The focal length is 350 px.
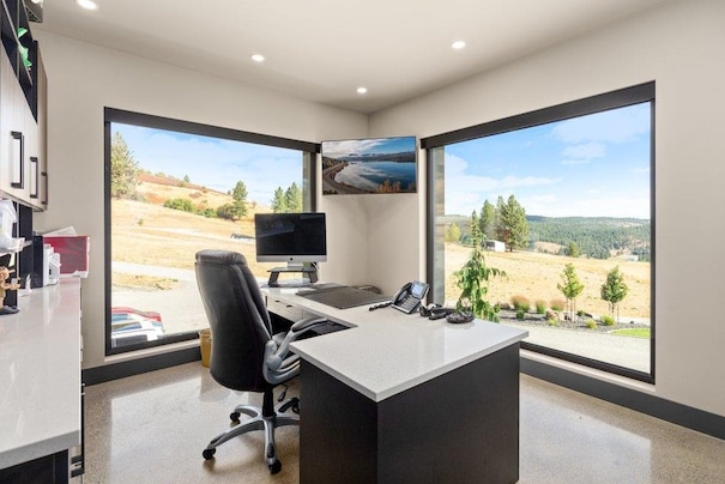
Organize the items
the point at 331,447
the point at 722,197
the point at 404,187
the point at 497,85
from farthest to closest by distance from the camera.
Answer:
the point at 404,187 → the point at 497,85 → the point at 722,197 → the point at 331,447

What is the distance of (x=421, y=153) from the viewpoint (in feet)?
13.5

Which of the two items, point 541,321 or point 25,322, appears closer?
point 25,322

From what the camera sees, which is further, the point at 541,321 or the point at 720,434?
the point at 541,321

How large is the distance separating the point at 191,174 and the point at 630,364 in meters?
4.27

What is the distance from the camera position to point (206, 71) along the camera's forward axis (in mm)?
3437

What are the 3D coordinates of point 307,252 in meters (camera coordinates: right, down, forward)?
(-0.52, 0.09, 3.28)

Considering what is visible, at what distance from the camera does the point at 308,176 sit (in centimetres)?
442

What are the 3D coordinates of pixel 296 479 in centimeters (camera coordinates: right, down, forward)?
(-35, 128, 189)

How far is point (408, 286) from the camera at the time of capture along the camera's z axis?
2189mm

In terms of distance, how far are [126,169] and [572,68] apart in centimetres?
402

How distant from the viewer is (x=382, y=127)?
460 centimetres

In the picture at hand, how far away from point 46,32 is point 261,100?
1.78 meters

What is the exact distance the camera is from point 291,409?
2.59 metres

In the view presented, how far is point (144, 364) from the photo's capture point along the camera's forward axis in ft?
10.5

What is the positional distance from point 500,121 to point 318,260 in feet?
7.23

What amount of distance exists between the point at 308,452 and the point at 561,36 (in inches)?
134

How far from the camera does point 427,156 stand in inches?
163

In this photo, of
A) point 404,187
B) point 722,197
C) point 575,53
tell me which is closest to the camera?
point 722,197

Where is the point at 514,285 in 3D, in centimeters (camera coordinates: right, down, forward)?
(152, 43, 345)

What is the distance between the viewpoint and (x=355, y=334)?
1670 mm

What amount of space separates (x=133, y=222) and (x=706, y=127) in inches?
179

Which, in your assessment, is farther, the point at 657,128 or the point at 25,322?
the point at 657,128
